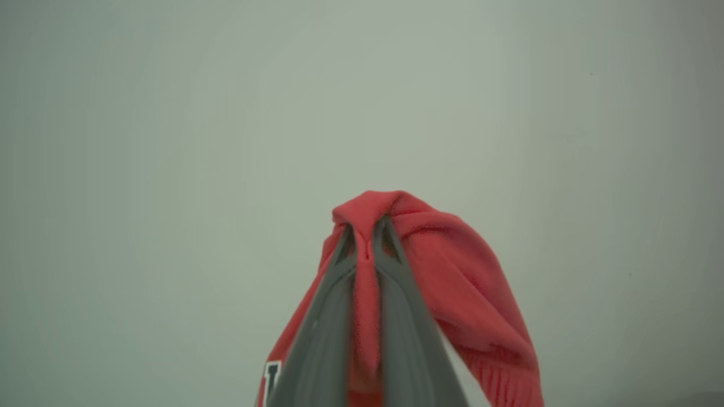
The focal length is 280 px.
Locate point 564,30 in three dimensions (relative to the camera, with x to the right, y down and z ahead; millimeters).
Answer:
(413, -380, 536)

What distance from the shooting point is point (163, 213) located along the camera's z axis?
40.9cm

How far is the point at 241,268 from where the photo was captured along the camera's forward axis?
432mm

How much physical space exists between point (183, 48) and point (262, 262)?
38.2cm

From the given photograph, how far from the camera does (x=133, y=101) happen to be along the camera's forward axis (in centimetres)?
41.7

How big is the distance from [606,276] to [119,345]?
2.930 ft

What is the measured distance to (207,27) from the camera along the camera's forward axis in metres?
0.456

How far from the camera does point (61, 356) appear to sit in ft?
1.286

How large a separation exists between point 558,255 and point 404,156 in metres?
0.360

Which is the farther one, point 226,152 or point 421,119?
point 421,119

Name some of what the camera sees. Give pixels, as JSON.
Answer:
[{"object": "red garment", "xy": [470, 294]}]

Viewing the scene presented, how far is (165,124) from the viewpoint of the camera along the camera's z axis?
415mm

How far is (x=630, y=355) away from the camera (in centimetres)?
56.7

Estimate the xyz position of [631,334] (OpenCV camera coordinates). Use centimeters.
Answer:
(58.6, 26.0, 56.4)

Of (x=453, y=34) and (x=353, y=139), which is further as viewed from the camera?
(x=453, y=34)

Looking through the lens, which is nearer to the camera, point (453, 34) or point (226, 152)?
point (226, 152)

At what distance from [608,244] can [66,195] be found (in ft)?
3.145

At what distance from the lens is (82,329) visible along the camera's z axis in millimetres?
397
